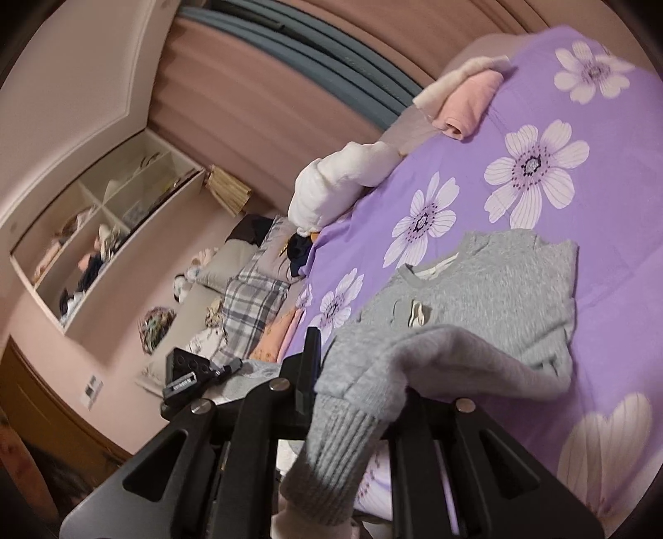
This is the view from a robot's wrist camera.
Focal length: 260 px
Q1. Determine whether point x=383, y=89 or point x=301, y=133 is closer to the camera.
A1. point x=383, y=89

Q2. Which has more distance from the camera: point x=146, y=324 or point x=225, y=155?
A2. point x=225, y=155

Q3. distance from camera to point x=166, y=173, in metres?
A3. 1.73m

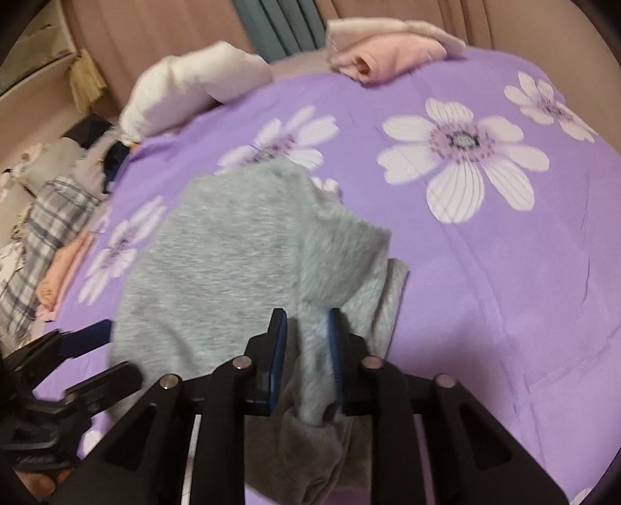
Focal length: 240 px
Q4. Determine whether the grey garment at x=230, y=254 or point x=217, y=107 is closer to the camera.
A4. the grey garment at x=230, y=254

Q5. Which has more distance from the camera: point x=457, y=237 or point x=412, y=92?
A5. point x=412, y=92

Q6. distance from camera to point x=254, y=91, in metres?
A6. 0.46m

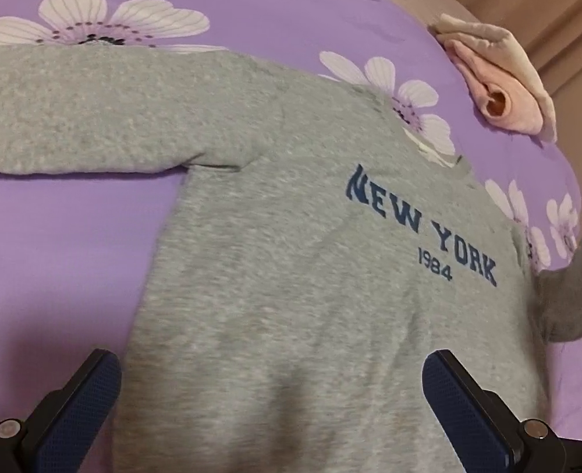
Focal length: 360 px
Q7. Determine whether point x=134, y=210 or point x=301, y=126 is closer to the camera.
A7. point x=134, y=210

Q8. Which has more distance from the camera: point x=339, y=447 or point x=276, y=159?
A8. point x=276, y=159

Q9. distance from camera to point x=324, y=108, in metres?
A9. 0.34m

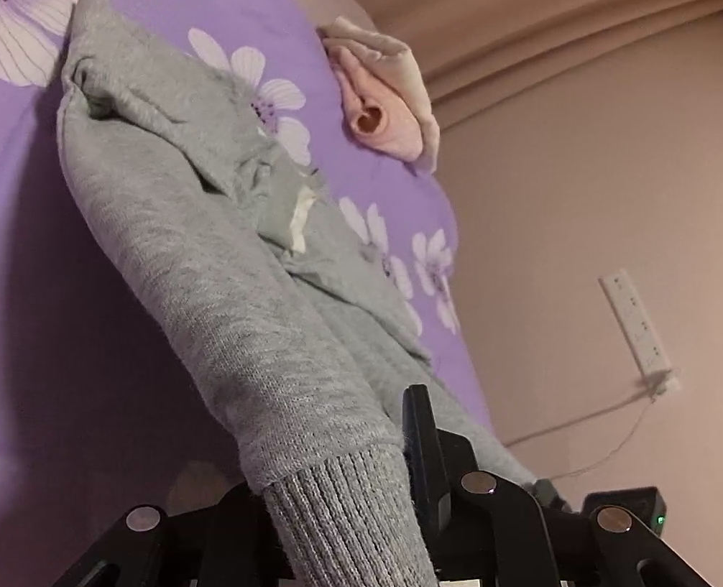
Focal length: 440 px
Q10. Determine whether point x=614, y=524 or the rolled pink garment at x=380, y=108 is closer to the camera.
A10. point x=614, y=524

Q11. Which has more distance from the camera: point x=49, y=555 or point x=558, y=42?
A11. point x=558, y=42

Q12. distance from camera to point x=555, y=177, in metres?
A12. 1.43m

